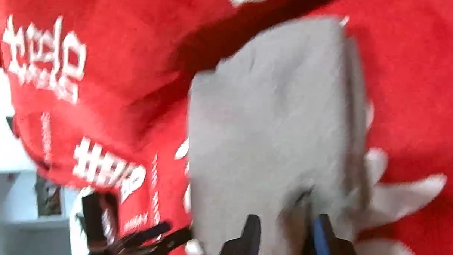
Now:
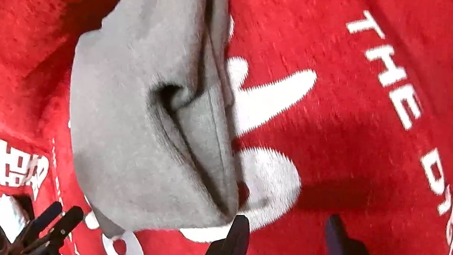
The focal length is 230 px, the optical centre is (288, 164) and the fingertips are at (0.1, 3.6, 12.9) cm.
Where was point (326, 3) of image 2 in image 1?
out of view
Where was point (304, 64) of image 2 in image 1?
[436, 168]
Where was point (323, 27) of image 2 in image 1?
[452, 127]
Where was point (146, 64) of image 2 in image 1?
[286, 156]
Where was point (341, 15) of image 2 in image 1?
out of view
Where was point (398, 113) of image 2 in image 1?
out of view
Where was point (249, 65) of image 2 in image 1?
[386, 160]
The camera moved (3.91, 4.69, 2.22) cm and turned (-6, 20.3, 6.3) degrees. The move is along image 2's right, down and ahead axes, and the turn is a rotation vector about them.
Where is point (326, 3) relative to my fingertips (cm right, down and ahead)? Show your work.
Match in image 1: out of view, so can't triangulate
Depth by eye ≈ 14.1 cm
Right of the camera ≈ 2.9 cm
Down from the camera ≈ -12.3 cm
From the fingertips = (right, down, depth) - fingertips = (2.9, -12.3, 14.1) - (0.1, 3.6, 12.9) = (2.8, -15.9, 1.2) cm
Would closing now pinch that exact spot? no
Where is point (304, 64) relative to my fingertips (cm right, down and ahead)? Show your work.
Match in image 1: (436, 168)
Lens distortion: too large to triangulate
Depth by eye ≈ 15.0 cm
Right of the camera ≈ 1.1 cm
Down from the camera ≈ -7.1 cm
From the fingertips = (right, down, depth) - fingertips = (1.1, -7.1, 15.0) - (0.1, 3.6, 12.9) = (1.0, -10.7, 2.1) cm
Would closing now pinch that exact spot? no
